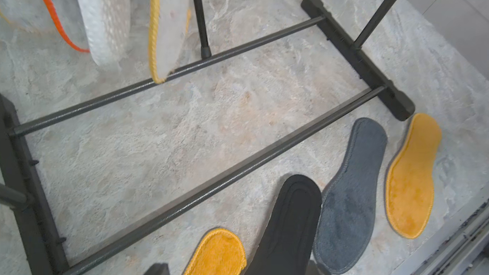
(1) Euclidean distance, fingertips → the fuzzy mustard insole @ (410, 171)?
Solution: About 42.6 centimetres.
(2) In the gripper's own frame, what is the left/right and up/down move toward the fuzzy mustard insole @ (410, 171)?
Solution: 29.3 centimetres to the right / 14.5 centimetres down.
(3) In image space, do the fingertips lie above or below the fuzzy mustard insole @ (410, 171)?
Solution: Below.
